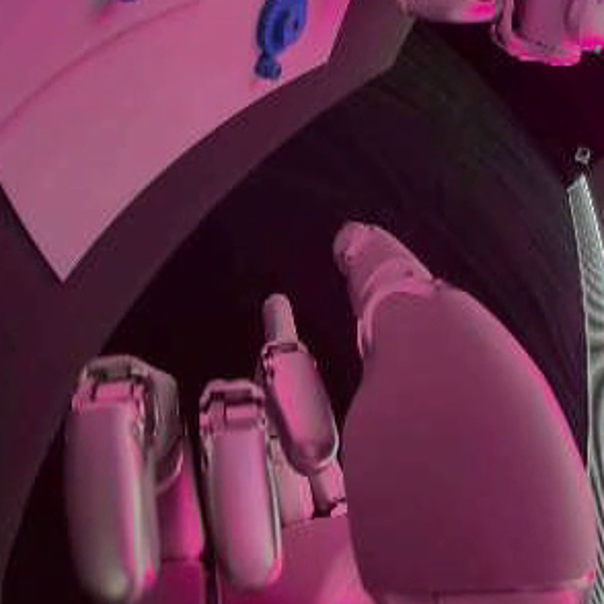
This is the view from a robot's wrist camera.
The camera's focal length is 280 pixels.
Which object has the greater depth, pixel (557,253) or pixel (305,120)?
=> pixel (557,253)
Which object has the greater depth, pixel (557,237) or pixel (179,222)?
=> pixel (557,237)
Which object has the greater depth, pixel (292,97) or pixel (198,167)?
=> pixel (292,97)
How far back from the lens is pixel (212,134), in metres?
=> 0.27 m
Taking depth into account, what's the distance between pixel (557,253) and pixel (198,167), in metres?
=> 2.08 m
